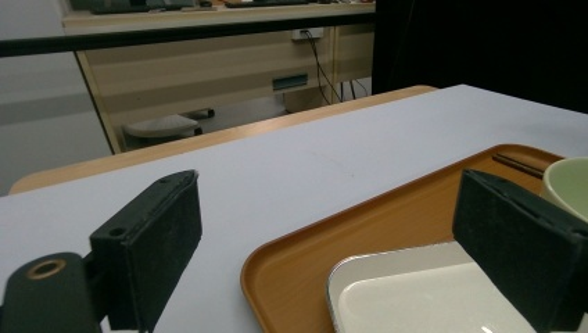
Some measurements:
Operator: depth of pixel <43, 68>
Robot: 104.5cm
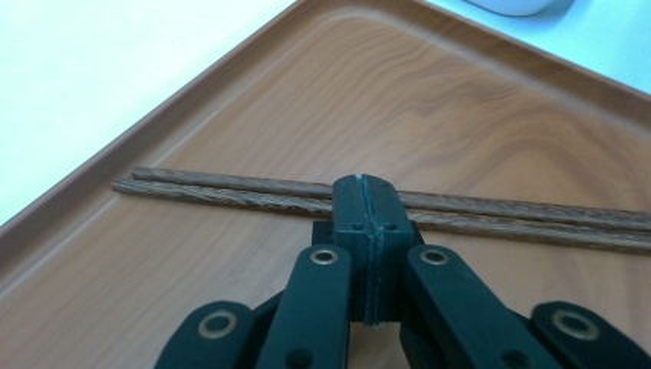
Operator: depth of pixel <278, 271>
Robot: 10.6cm
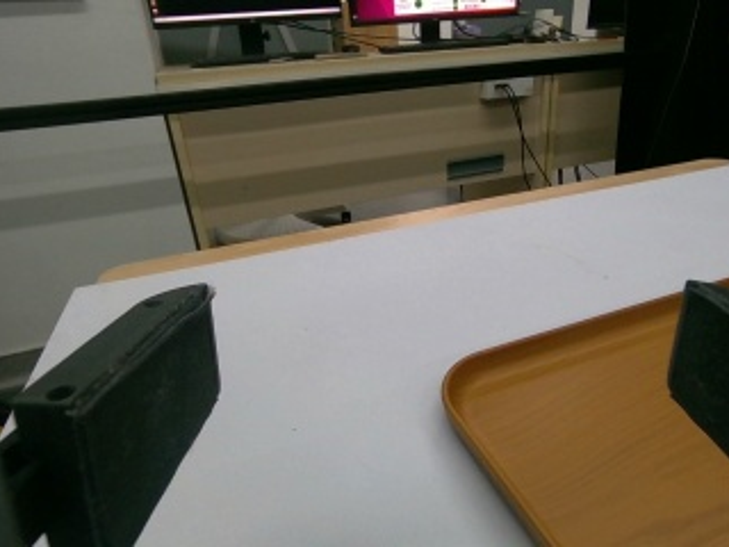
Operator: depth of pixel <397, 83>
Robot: 111.7cm
